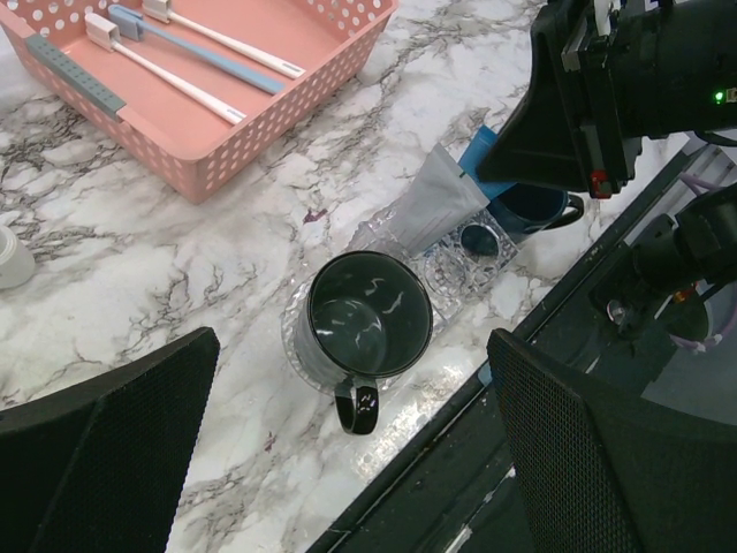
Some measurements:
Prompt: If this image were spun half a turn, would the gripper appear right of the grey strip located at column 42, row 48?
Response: no

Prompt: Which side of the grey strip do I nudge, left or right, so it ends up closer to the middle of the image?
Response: left

